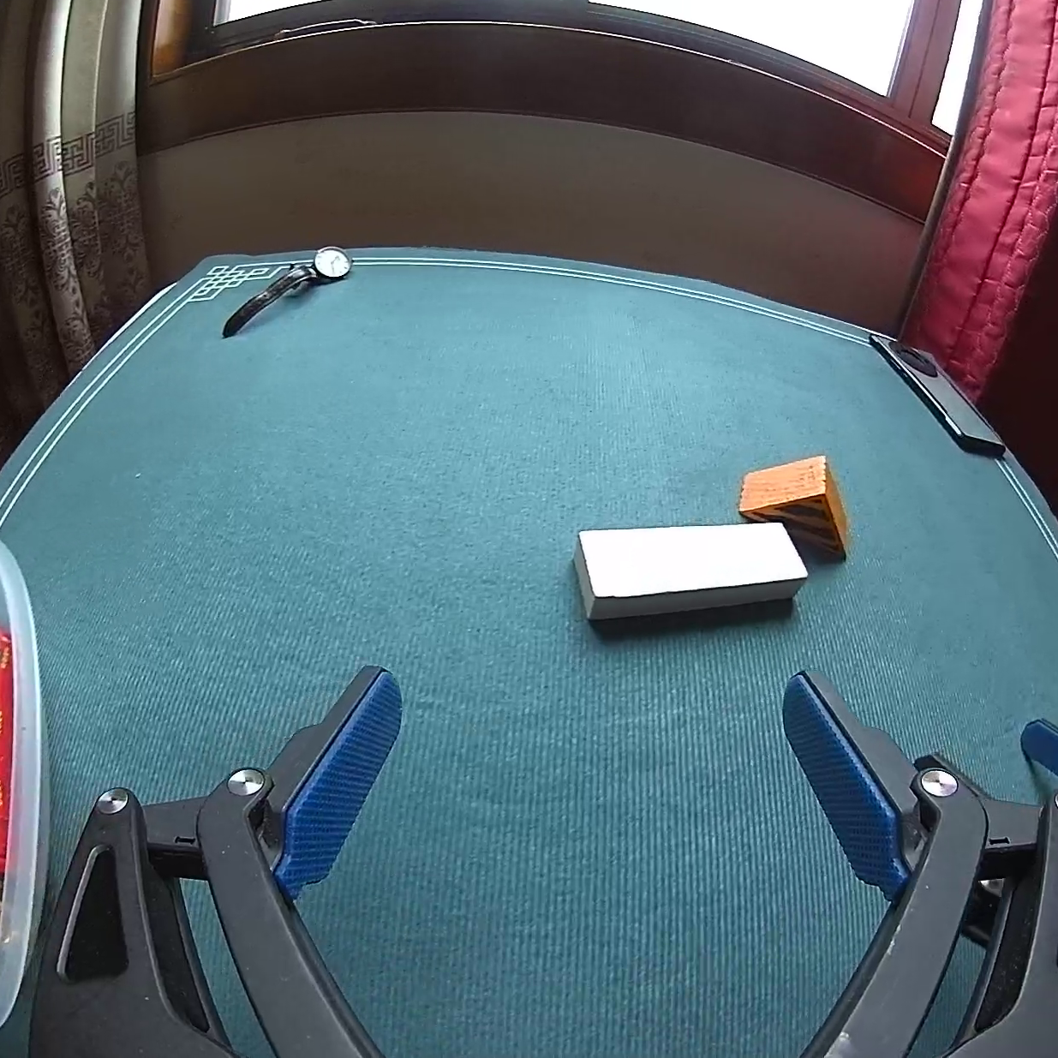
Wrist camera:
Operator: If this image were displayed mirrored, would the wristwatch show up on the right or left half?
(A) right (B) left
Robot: A
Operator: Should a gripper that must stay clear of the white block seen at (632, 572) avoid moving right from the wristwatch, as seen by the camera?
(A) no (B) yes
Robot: B
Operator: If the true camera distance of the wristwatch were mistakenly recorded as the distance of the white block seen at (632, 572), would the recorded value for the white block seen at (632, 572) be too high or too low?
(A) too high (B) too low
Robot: A
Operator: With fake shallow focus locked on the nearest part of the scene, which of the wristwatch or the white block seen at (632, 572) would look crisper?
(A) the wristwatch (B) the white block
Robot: B
